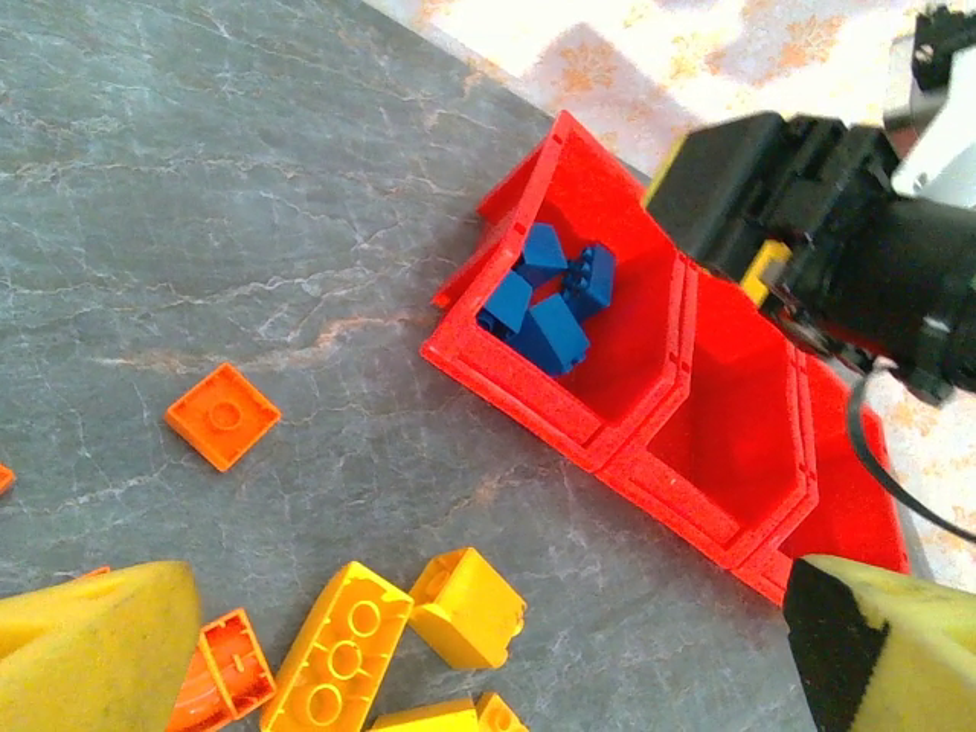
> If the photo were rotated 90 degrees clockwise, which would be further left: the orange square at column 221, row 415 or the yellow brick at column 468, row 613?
the yellow brick
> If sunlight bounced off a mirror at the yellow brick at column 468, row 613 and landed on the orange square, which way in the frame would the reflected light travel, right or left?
left
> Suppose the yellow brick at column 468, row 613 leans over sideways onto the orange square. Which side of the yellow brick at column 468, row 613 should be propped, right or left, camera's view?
left
